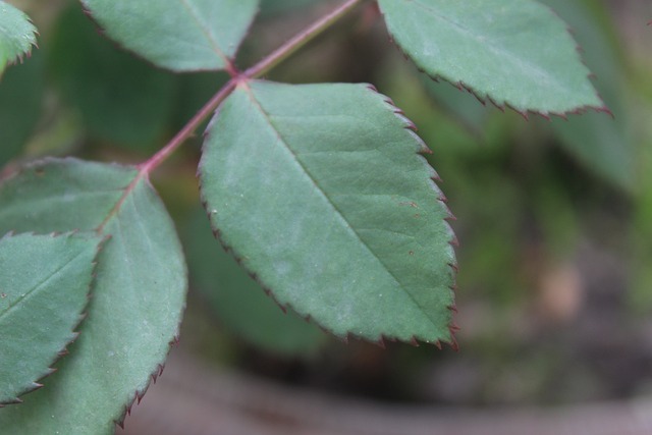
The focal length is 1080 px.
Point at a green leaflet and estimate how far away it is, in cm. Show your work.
Pixel: (332, 209)
Edge pixels: (232, 95), (450, 339)
Apparent span = √((450 − 232)² + (339 − 95)²) = 327 px
Real span ≈ 4.4 cm
Depth = focal length × real span / apparent span = 1080 × 4.4 / 327 = 14.5 cm
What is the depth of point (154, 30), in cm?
15.8
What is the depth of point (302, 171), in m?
0.147
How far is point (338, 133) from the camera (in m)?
0.149
